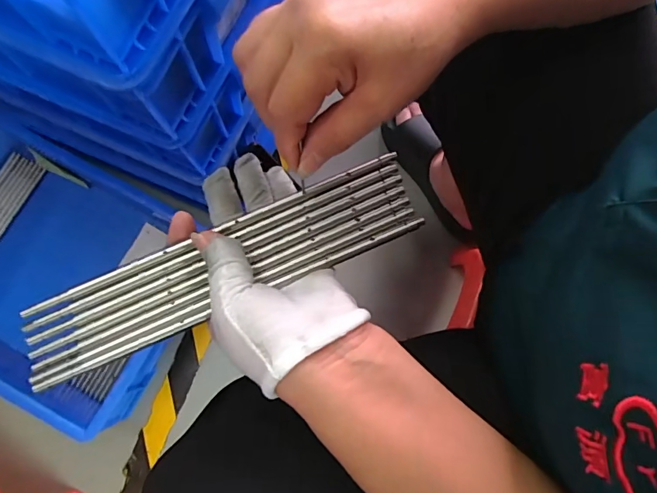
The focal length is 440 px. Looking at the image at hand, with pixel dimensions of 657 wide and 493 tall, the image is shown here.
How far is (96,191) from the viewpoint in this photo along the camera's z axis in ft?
2.31

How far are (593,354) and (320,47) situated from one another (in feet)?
0.60

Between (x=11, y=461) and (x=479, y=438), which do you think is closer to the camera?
(x=479, y=438)

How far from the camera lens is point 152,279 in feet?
0.91

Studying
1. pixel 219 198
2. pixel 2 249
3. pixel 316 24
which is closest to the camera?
pixel 316 24

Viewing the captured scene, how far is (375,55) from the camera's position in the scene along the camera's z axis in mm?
216

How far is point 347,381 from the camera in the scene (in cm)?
23.2

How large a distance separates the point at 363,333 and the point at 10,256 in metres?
0.66

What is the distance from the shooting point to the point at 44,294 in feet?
2.22

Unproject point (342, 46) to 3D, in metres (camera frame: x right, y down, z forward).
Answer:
(0.007, -0.095, 0.210)

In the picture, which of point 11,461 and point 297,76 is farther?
point 11,461

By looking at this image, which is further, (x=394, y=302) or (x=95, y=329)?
(x=394, y=302)

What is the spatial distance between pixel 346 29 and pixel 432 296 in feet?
1.76

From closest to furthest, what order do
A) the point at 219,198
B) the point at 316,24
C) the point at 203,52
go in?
the point at 316,24
the point at 219,198
the point at 203,52

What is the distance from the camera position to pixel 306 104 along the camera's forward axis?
22.8 cm

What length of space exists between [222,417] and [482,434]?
0.18m

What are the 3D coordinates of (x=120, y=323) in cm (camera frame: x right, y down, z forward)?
(-12.7, 4.7, 27.2)

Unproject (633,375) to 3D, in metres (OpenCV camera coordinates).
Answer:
(0.112, 0.047, 0.164)

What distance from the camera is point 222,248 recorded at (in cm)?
26.0

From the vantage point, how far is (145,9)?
0.958 feet

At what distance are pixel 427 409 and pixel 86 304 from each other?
0.21 m

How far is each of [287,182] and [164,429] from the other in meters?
0.51

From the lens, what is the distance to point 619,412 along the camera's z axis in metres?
0.16
